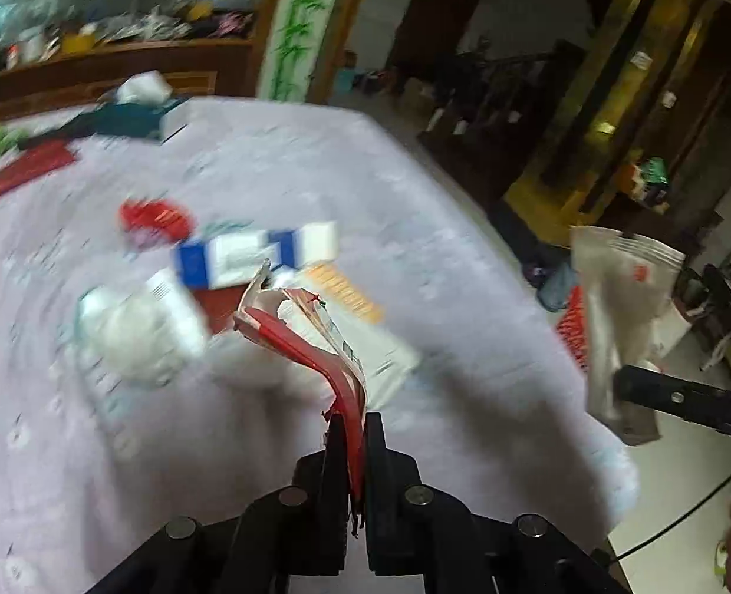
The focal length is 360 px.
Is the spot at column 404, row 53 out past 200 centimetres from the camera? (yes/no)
Yes
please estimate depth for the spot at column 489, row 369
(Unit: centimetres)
32.6
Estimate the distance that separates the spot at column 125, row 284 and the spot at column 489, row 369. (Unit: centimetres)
34.3
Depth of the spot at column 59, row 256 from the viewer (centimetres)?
26.4
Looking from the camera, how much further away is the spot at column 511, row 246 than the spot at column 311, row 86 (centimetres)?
104.4
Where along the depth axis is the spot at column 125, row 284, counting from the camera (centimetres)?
27.0
